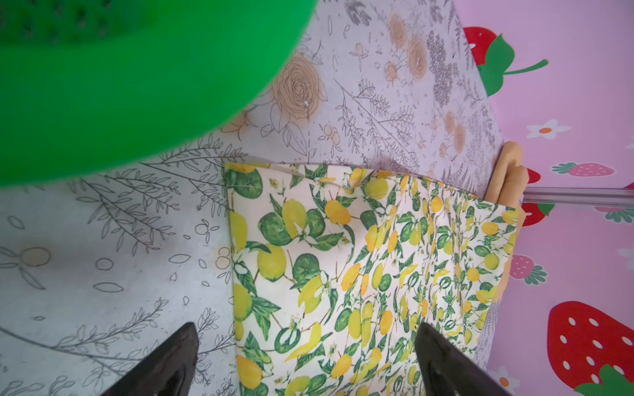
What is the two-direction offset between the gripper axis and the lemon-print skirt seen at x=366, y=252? 1.9 inches right, then 1.3 inches down
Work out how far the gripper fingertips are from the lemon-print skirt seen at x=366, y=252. about 4.3 inches
